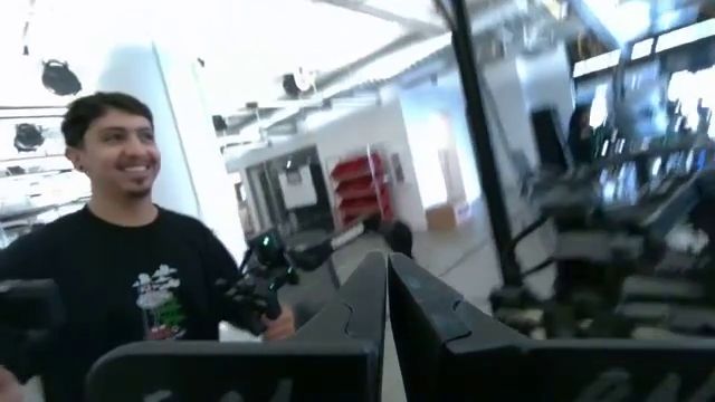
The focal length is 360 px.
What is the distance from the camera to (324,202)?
170.80 inches

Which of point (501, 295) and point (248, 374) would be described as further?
point (501, 295)

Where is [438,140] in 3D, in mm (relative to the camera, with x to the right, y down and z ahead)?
(1013, -749, 4358)

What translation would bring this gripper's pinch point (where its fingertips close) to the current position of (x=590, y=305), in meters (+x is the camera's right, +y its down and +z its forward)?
(0.208, 0.077, 0.223)

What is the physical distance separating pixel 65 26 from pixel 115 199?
2.819 m

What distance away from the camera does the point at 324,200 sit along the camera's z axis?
4.334 meters

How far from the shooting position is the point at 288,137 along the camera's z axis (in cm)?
433.9

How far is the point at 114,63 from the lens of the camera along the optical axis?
252.2cm

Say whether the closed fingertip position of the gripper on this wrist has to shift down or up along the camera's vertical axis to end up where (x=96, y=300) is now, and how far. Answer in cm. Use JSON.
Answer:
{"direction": "down", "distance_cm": 15.3}

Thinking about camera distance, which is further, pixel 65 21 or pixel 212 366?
pixel 65 21

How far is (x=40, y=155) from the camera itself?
11.519 feet

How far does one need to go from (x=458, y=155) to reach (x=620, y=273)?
165.78 inches

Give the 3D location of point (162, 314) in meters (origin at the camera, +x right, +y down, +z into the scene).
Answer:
(-0.366, 0.214, 0.689)

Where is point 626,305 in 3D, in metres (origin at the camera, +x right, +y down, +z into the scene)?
(0.245, 0.092, 0.323)

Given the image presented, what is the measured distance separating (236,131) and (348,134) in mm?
1326

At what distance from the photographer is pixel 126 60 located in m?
2.499

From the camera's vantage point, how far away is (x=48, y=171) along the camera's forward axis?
352.6 centimetres

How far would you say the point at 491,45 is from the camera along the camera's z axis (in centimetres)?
315.8

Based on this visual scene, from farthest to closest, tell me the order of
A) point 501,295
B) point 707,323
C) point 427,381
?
point 501,295, point 707,323, point 427,381

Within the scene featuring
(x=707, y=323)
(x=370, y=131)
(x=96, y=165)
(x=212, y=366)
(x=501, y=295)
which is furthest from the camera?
(x=370, y=131)

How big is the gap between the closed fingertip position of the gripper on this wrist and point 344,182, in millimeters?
4192

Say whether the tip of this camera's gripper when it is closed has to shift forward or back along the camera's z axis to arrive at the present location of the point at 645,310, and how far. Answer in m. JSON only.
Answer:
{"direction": "forward", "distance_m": 0.201}

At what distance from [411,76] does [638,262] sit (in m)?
4.301

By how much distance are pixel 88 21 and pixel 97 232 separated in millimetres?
2728

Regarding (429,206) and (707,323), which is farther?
(429,206)

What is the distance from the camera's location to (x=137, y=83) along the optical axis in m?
2.486

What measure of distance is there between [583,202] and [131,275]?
0.729 metres
